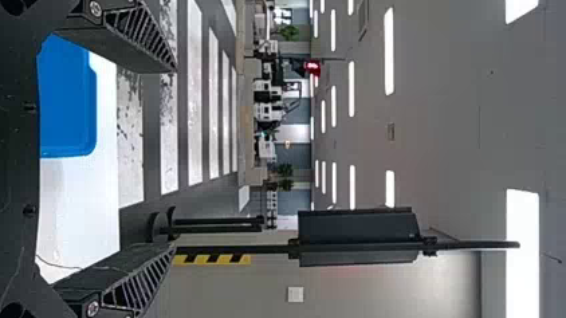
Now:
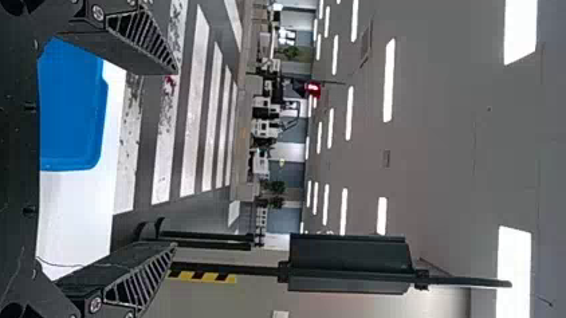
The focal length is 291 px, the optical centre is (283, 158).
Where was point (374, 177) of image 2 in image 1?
[380, 152]
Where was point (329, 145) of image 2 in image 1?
[333, 123]
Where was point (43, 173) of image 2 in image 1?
[43, 163]
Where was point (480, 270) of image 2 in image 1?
[490, 234]
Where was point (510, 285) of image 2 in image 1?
[517, 245]
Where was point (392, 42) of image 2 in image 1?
[390, 11]
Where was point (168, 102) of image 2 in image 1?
[167, 93]
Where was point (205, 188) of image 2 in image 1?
[213, 175]
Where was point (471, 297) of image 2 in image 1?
[481, 260]
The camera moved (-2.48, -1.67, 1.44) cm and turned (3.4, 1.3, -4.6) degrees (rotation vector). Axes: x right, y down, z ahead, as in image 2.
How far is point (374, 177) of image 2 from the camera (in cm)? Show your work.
In image 1: (380, 152)
Lens distortion: small
With the camera's turn undone = (380, 152) rotated by (-3.4, -1.3, 4.6) degrees = (372, 177)
Shift in x = 372 − 374 = -2 px, too small to triangulate
Depth ≈ 480.1 cm
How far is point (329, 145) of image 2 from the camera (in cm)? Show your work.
In image 1: (333, 123)
Lens distortion: small
With the camera's turn undone = (333, 123) rotated by (-3.4, -1.3, 4.6) degrees = (328, 144)
Shift in x = 328 − 329 = -1 px, too small to triangulate
Depth ≈ 883.3 cm
